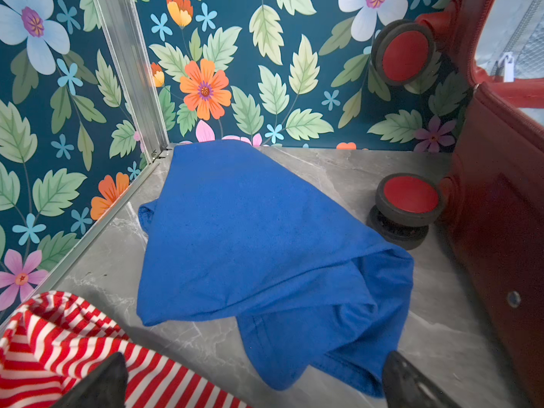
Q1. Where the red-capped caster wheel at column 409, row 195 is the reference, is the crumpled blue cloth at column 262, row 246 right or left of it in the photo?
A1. left

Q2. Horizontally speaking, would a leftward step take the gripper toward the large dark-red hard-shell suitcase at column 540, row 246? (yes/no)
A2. No

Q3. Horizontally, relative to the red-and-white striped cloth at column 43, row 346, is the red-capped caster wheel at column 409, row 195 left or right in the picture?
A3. right

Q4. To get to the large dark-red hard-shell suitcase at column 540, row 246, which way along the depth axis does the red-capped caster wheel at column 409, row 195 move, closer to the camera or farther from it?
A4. closer

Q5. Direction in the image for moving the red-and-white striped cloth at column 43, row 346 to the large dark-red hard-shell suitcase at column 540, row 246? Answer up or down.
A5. up

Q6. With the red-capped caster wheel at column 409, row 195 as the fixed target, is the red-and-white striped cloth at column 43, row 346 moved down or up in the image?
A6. up

